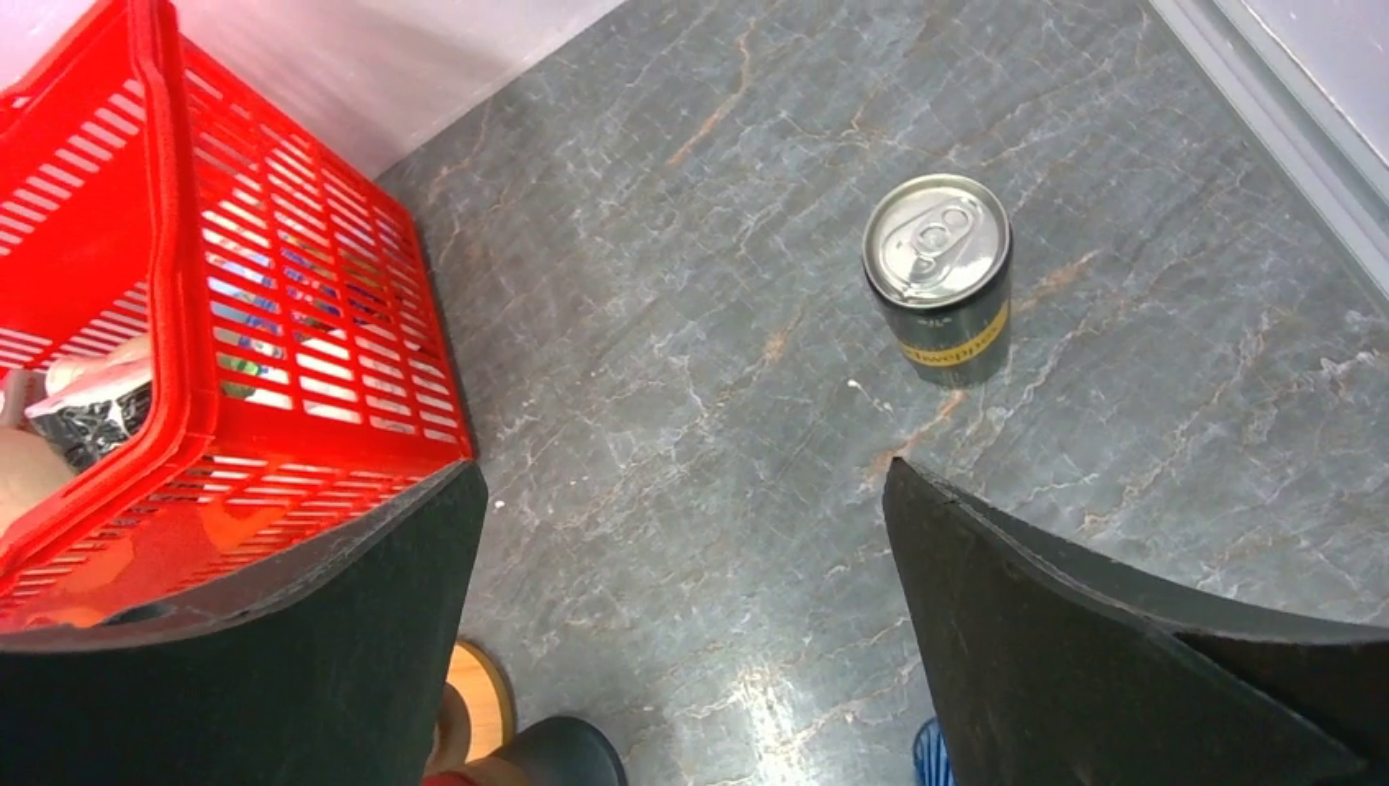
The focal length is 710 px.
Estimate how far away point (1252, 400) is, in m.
0.336
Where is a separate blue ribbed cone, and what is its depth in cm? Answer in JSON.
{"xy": [927, 752], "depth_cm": 36.0}
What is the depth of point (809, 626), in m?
0.401
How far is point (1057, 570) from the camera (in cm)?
8.8
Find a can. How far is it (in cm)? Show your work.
Pixel: (937, 236)
Endpoints: (868, 280), (1009, 280)
Size in the image = 1009 - 868 = 141 px
Actual size ≈ 5.2 cm
Depth = focal length · actual size / size in the image = 710 · 5.2 / 141 = 26.2 cm
